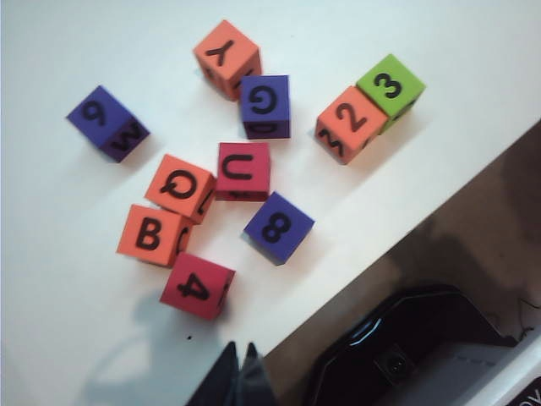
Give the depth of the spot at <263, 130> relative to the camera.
413 mm
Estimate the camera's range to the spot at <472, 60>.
446 mm
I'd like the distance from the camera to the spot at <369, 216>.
415 mm
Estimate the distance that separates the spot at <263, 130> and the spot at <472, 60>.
257 mm
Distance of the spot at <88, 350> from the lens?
400 mm
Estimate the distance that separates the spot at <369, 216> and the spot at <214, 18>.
302 mm
